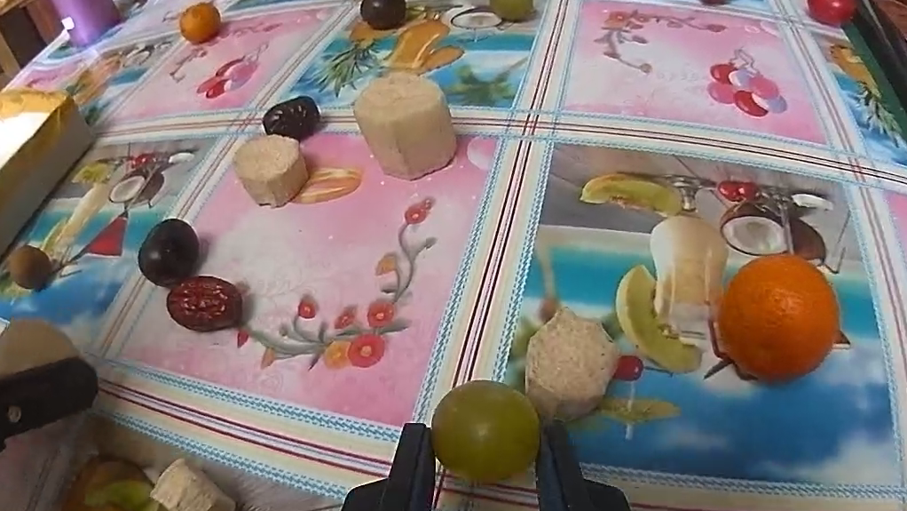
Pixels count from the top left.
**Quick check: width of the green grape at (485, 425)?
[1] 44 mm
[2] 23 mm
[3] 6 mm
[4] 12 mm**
2

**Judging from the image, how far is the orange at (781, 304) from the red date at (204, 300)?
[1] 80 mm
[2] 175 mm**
2

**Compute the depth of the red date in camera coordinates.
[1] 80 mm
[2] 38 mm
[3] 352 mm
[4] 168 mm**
4

